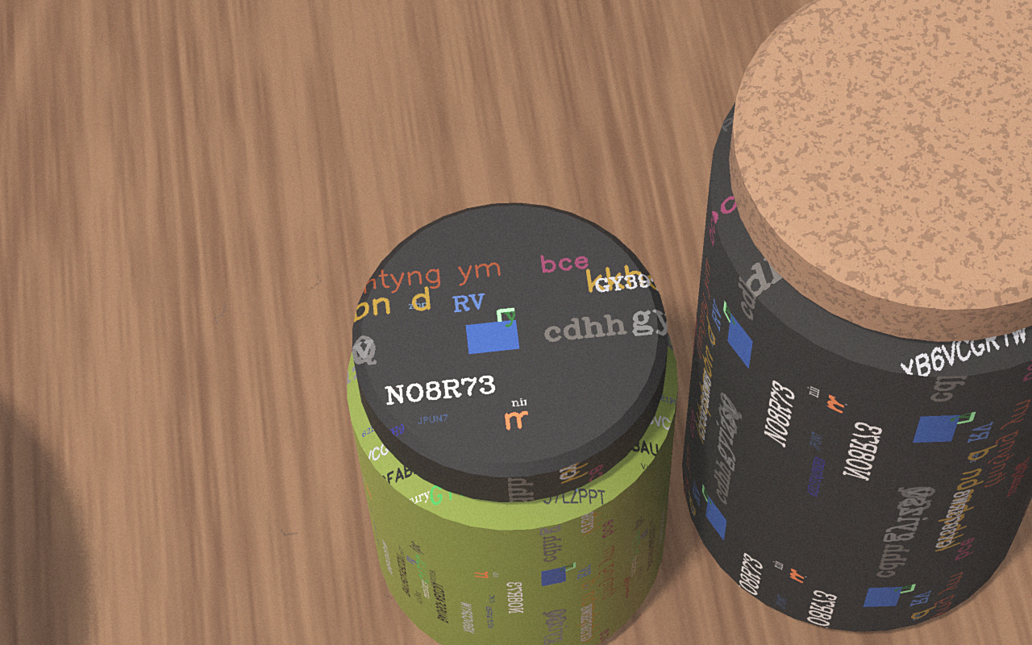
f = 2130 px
Input: How far is the jar at (868, 313) from me, looking through this camera?
Output: ~14.5 in.
Input: distance from camera to the point at (693, 292)?
Output: ~21.0 in.
Input: Need to know the nearer one: the point at (905, 609) or the point at (617, 392).
Output: The point at (617, 392).
